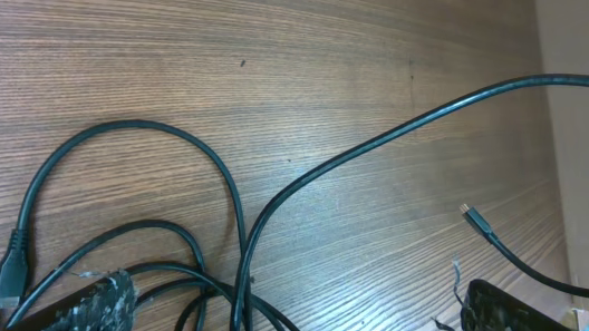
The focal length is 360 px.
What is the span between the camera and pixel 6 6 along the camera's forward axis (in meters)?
0.222

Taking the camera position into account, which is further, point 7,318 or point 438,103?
point 438,103

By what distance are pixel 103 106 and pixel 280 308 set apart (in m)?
0.217

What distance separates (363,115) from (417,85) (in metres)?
0.116

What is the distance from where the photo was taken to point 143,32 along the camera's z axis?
0.878 ft

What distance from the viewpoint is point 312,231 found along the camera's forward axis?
1.142ft

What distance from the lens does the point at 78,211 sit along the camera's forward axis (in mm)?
237

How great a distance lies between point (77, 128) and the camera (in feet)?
0.787

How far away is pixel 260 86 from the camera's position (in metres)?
0.324

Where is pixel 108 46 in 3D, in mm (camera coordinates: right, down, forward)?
(-129, -83, 254)

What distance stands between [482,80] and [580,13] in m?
0.302

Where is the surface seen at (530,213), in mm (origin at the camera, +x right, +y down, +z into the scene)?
(428, 87, 640)

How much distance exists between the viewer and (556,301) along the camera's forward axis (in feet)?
2.262

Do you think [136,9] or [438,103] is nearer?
[136,9]

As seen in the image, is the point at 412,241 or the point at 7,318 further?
the point at 412,241

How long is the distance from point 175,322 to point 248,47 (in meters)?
0.231

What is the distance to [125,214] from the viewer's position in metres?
0.253

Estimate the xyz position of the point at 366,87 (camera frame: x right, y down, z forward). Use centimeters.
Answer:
(8.1, -8.8, 40.6)

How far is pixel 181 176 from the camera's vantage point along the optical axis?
0.910 feet

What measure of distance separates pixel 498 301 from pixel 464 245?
0.475 metres

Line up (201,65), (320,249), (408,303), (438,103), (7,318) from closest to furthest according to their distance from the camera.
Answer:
(7,318)
(201,65)
(320,249)
(408,303)
(438,103)

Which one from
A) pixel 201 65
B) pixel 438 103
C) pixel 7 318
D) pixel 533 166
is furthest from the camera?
pixel 533 166

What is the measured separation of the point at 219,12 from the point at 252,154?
0.123m
